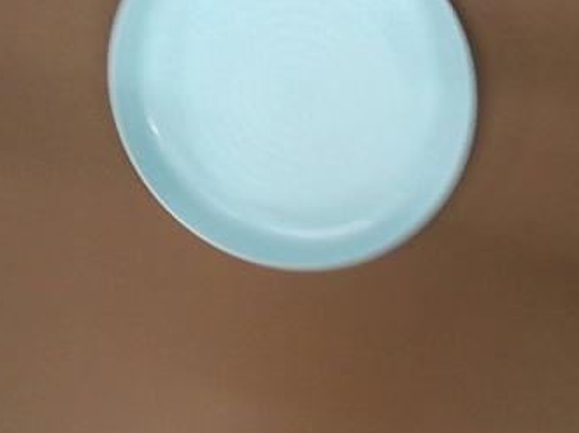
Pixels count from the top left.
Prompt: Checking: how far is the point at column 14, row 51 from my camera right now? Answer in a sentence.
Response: The point at column 14, row 51 is at a depth of 15.4 in.

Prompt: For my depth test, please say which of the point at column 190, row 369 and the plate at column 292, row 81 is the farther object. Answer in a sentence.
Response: Checking the point at column 190, row 369 against the plate at column 292, row 81, the farther from the camera turns out to be the point at column 190, row 369.

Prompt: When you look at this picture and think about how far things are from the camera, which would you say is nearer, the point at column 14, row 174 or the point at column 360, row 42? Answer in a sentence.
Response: Looking at the point at column 14, row 174 and the point at column 360, row 42, the camera sits closer to the point at column 360, row 42.

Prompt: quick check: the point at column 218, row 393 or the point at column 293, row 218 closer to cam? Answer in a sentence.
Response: Between the point at column 293, row 218 and the point at column 218, row 393, the nearer to the camera turns out to be the point at column 293, row 218.

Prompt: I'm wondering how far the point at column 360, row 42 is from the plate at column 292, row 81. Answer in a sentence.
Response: The distance of the plate at column 292, row 81 from the point at column 360, row 42 is about 1.6 in.

